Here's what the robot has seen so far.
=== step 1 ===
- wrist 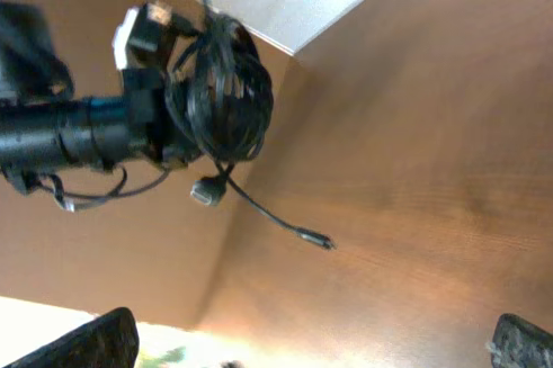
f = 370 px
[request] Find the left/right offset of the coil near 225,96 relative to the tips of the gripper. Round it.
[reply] Left by 0.06 m
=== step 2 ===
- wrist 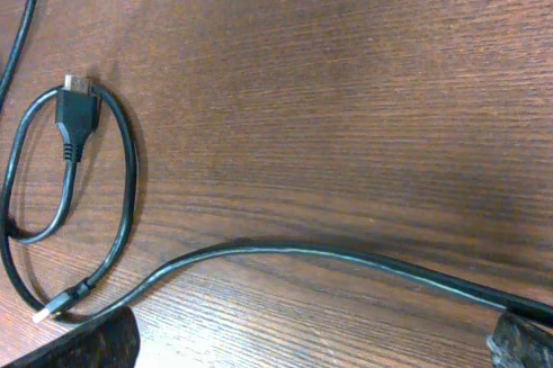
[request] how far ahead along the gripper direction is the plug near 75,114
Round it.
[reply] 0.15 m
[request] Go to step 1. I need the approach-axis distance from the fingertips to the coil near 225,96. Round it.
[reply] 0.19 m
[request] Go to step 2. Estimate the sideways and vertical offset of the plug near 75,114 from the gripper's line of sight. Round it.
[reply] Left by 0.15 m, up by 0.03 m
